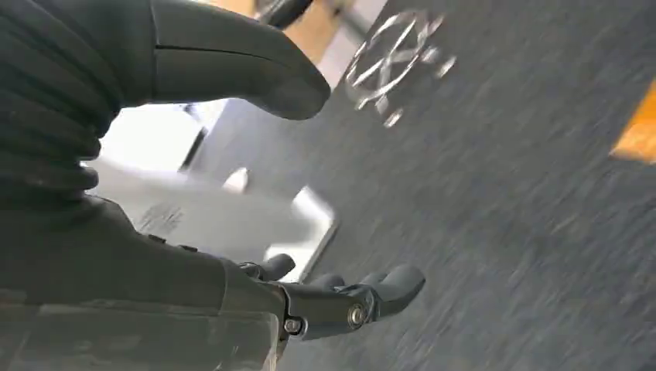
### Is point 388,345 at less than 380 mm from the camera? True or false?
False

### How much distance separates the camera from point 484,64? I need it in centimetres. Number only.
85.9

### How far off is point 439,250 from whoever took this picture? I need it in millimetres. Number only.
777

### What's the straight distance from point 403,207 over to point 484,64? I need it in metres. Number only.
0.425

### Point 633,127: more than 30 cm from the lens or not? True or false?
True

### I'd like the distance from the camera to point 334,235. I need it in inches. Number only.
41.4

